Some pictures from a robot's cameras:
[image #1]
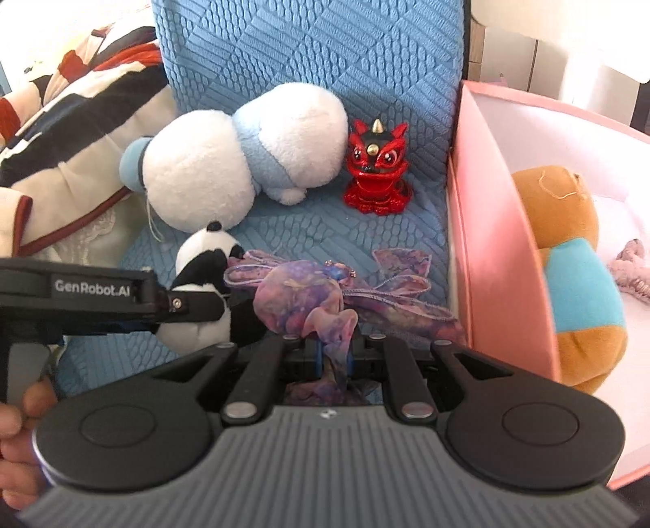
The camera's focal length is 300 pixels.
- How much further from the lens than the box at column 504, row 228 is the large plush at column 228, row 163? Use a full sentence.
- The large plush at column 228, row 163 is farther from the camera than the box at column 504, row 228 by 4.2 inches.
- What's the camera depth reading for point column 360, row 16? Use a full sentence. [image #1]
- From where the picture was taken, point column 360, row 16 is about 8.1 inches away.
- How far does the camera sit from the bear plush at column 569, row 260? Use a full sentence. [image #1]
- From where the picture was taken, the bear plush at column 569, row 260 is about 6.0 inches away.
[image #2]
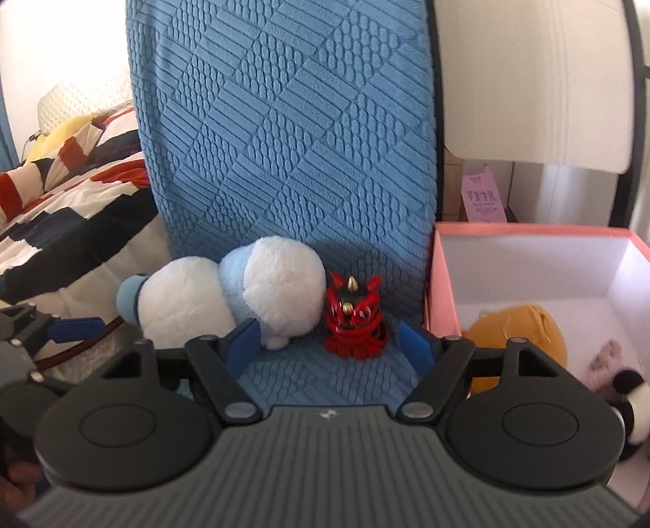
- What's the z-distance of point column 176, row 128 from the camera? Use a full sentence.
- Point column 176, row 128 has a depth from the camera of 11.4 inches.
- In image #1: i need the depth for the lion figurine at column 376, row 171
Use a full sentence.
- The lion figurine at column 376, row 171 appears at a camera distance of 10.4 inches.
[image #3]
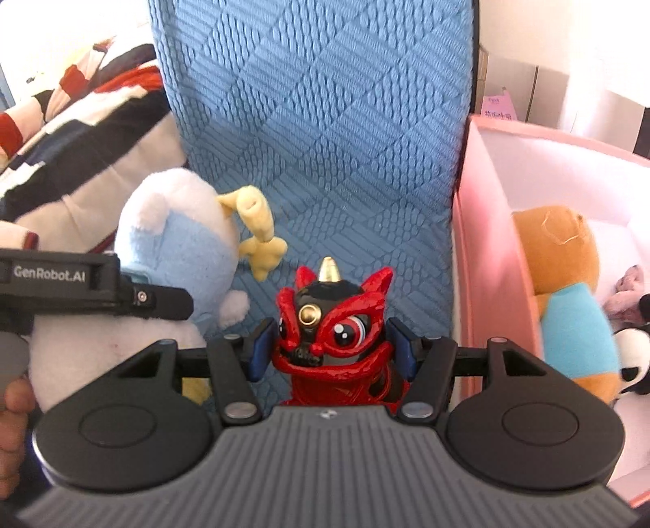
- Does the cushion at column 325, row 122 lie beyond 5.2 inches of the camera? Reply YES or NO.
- YES
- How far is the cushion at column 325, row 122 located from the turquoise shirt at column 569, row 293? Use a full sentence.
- The actual distance between the cushion at column 325, row 122 and the turquoise shirt at column 569, row 293 is close to 10.1 inches.
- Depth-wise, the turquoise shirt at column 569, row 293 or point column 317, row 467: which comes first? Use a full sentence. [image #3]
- Between the turquoise shirt at column 569, row 293 and point column 317, row 467, the one closer to the camera is point column 317, row 467.
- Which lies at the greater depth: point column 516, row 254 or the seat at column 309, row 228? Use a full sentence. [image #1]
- Of point column 516, row 254 and the seat at column 309, row 228, the one farther from the camera is the seat at column 309, row 228.
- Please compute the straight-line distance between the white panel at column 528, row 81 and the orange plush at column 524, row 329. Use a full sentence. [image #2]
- The direct distance between the white panel at column 528, row 81 and the orange plush at column 524, row 329 works out to 9.9 inches.
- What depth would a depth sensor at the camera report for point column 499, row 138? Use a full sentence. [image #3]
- The camera is separated from point column 499, row 138 by 9.7 inches.
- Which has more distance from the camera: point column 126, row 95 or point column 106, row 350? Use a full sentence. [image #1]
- Checking point column 106, row 350 against point column 126, row 95, the farther from the camera turns out to be point column 126, row 95.
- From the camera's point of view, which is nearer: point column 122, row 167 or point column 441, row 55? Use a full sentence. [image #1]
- The nearer to the camera, of point column 122, row 167 and point column 441, row 55, is point column 441, row 55.
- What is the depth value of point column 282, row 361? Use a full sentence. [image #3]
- Along the camera's viewing axis, point column 282, row 361 is 4.3 inches out.
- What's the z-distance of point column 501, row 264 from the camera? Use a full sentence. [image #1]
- The image puts point column 501, row 264 at a depth of 5.8 inches.
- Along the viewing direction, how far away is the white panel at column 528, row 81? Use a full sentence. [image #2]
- By my estimate, the white panel at column 528, row 81 is 8.9 inches from the camera.
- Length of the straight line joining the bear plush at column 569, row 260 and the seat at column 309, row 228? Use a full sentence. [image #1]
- The vector from the bear plush at column 569, row 260 to the seat at column 309, row 228 has a length of 8.8 inches.
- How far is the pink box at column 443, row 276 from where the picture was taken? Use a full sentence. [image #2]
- Measured from the camera, the pink box at column 443, row 276 is 9.2 inches away.
